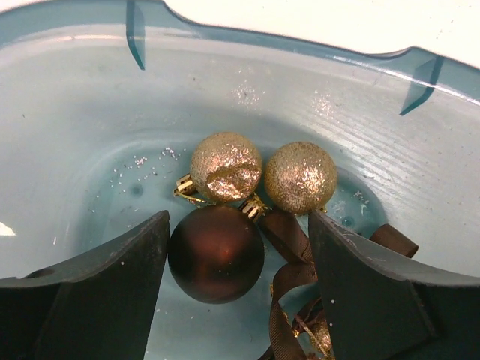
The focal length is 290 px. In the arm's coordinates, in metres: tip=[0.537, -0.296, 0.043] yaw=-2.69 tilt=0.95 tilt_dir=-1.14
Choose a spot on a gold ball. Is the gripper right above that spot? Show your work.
Gold ball: at (301, 172)
Where the gripper would land: (238, 217)
Offset right in the image ≈ 0.031 m
Offset up in the image ≈ 0.021 m
Image right, in the arm's axes = (cos(yaw), sin(yaw)) = (cos(-2.69), sin(-2.69)) = (-0.900, -0.436)
Image up, in the arm's axes = (-sin(yaw), cos(yaw)) = (0.436, -0.900)
Move = offset right · image right + offset up · image up = 0.031 · (-0.900, -0.436) + 0.021 · (0.436, -0.900) = (-0.019, -0.032) m
New position = tip + move = (0.537, -0.296) + (-0.019, -0.032) = (0.518, -0.328) m
Length of the move = √((-0.019)² + (-0.032)²) = 0.037 m
Lined up (within 0.02 m)? 0.037 ≥ 0.02, so no
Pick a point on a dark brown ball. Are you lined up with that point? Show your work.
Dark brown ball: at (215, 250)
Where the gripper would land: (238, 217)
Offset right in the image ≈ -0.011 m
Offset up in the image ≈ -0.015 m
Image right, in the arm's axes = (cos(yaw), sin(yaw)) = (cos(-2.69), sin(-2.69)) = (-0.900, -0.436)
Image up, in the arm's axes = (-sin(yaw), cos(yaw)) = (0.436, -0.900)
Move = offset right · image right + offset up · image up = -0.011 · (-0.900, -0.436) + (-0.015) · (0.436, -0.900) = (0.003, 0.018) m
New position = tip + move = (0.537, -0.296) + (0.003, 0.018) = (0.540, -0.278) m
Length of the move = √(0.003² + 0.018²) = 0.018 m
Lined up (within 0.02 m)? 0.018 < 0.02, so yes
